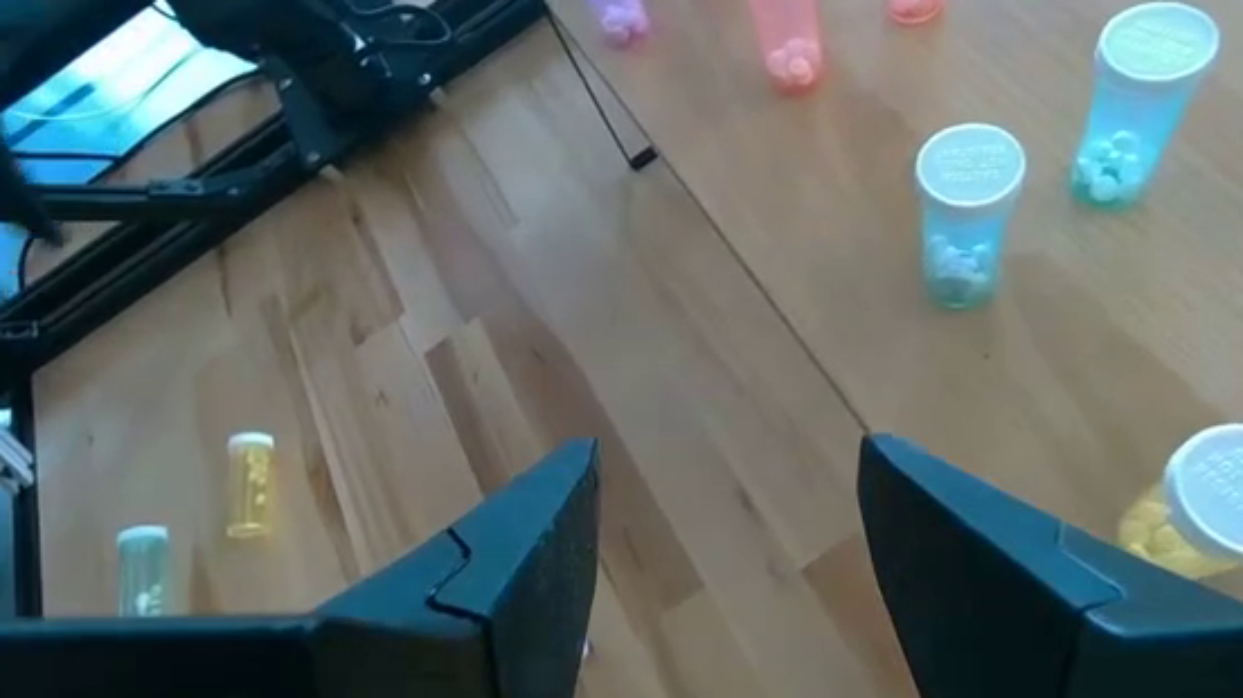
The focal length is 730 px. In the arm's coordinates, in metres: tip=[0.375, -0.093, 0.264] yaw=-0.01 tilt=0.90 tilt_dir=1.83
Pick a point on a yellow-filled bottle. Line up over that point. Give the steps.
Yellow-filled bottle: pixel (1228, 503)
Spot straight below the gripper: (882, 644)
Offset right in the picture ≈ 0.081 m
Offset up in the picture ≈ 0.004 m
Picture right, in the arm's axes = (cos(yaw), sin(yaw)) = (cos(-0.01), sin(-0.01)) = (1.000, -0.010)
Picture up, in the arm's axes = (-sin(yaw), cos(yaw)) = (0.010, 1.000)
Move = offset right · picture right + offset up · picture up = 0.081 · (1.000, -0.010) + 0.004 · (0.010, 1.000) = (0.081, 0.003) m
Target = tip + move = (0.375, -0.093) + (0.081, 0.003) = (0.456, -0.090) m
Length of the move = √(0.081² + 0.003²) = 0.081 m
Lined up before the move (within 0.02 m)? 0.081 ≥ 0.02, so no
